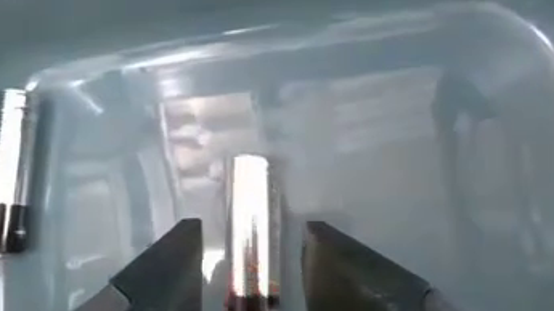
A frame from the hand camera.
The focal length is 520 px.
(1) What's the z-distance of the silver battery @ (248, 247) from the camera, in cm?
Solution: 11.5 cm.
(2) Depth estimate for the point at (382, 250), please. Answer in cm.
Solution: 11.6 cm.
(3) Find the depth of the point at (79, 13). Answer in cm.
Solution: 11.6 cm.
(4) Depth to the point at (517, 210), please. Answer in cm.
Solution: 11.7 cm.
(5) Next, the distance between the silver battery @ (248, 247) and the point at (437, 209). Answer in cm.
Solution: 4.2 cm.
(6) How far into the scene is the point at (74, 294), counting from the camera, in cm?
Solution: 11.5 cm.
